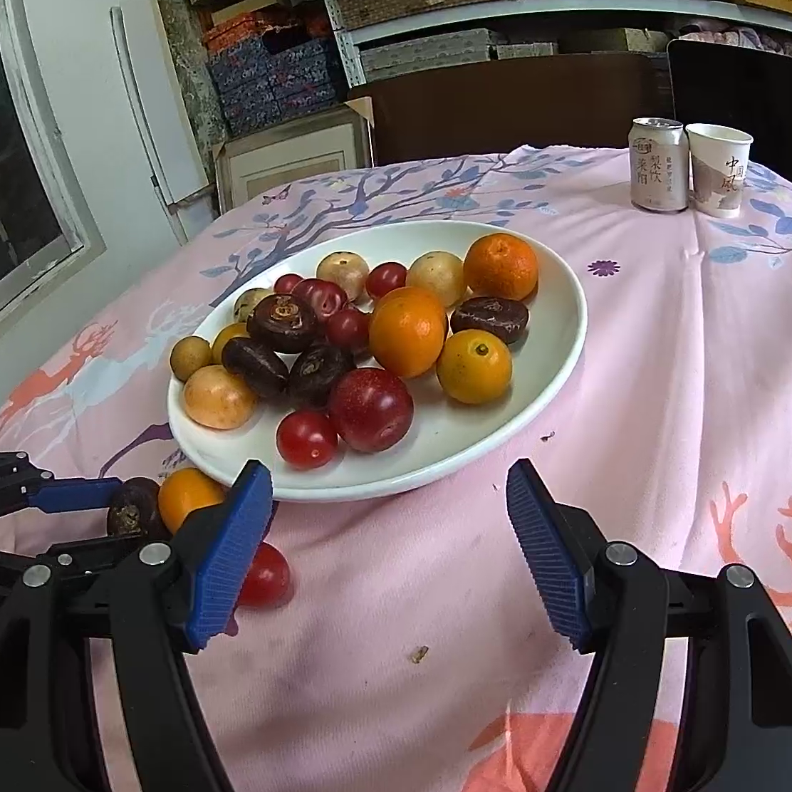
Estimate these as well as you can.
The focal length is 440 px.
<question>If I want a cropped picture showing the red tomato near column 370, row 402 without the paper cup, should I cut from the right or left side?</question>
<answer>right</answer>
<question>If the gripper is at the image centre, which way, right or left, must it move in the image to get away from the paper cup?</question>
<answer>left</answer>
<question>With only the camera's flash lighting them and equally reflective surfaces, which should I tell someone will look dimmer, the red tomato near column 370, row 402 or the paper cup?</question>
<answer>the paper cup</answer>
